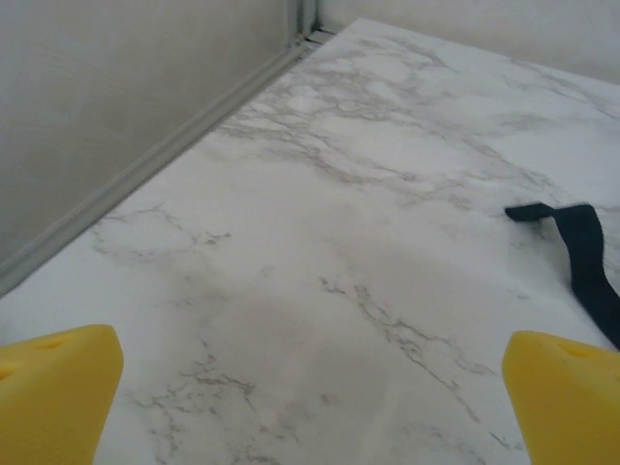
(1) what sideways move puts the gripper in line with the black strap at (582,252) (cm)? Reply in plain English.
Solution: The side offset from the fingertips to the black strap at (582,252) works out to 14.8 centimetres to the right.
(2) How far ahead of your fingertips is the black strap at (582,252), counting only the way the gripper faces (cm)? Reply in plain English.
Solution: Along where the gripper points, the separation between its tips and the black strap at (582,252) is 10.7 centimetres.
